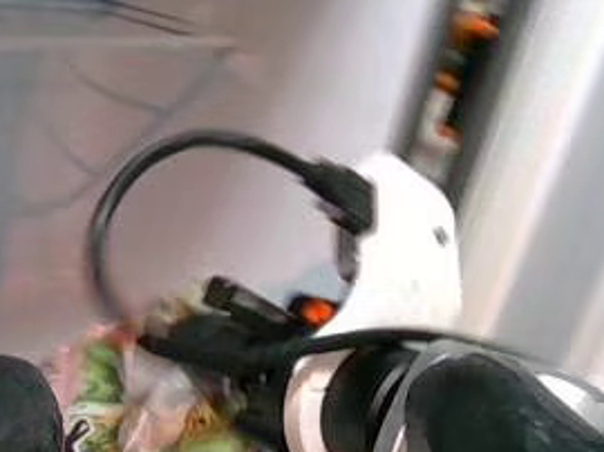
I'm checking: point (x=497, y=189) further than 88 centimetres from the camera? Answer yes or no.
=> No
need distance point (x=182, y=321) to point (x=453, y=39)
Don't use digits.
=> Twenty-two centimetres
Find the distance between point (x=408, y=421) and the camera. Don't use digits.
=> Ten centimetres
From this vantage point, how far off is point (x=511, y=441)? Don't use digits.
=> Eight centimetres
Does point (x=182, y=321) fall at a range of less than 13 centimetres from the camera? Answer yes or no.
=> No
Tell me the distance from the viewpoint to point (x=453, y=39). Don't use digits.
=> Forty-five centimetres
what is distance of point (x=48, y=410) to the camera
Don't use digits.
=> Nine centimetres
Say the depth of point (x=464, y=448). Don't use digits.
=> Nine centimetres
